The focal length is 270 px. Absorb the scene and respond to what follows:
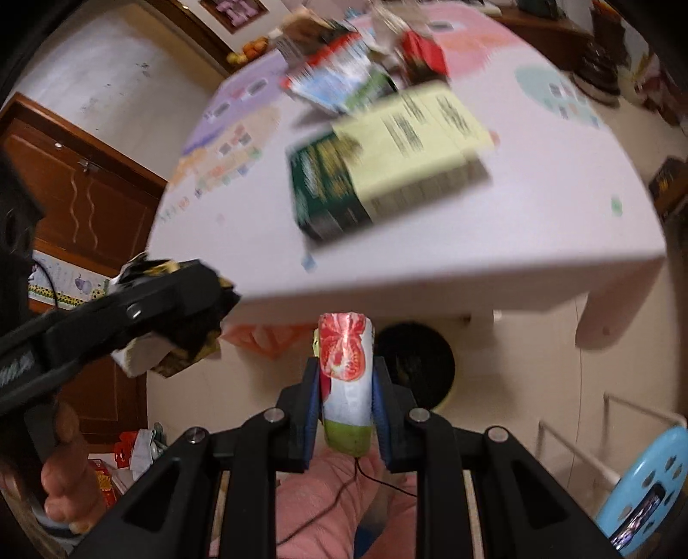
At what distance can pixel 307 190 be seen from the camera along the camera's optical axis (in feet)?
0.593

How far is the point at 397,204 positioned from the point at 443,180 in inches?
1.43

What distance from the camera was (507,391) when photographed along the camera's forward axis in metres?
0.627

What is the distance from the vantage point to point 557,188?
0.432 feet

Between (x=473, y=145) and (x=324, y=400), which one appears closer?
(x=324, y=400)

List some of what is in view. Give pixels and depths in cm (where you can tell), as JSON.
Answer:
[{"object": "black-lined bin", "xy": [416, 360]}, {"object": "blue stool", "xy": [644, 486]}, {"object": "flattened snack packet", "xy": [345, 370], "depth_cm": 10.3}]

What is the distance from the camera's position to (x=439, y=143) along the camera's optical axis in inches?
5.75

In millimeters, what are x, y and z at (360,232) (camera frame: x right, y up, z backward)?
(12, 46, -189)

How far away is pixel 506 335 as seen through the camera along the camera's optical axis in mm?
670

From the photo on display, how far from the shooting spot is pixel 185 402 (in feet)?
3.787

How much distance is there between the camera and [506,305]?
217 millimetres

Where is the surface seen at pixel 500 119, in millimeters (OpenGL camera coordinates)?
(136, 154, -161)

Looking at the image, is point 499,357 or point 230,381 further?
point 230,381

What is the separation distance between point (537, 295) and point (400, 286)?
0.125 meters

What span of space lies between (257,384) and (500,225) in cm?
103.6

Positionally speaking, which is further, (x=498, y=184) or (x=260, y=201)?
(x=260, y=201)

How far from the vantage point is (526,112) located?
5.95 inches

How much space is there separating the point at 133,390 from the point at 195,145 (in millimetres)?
1816
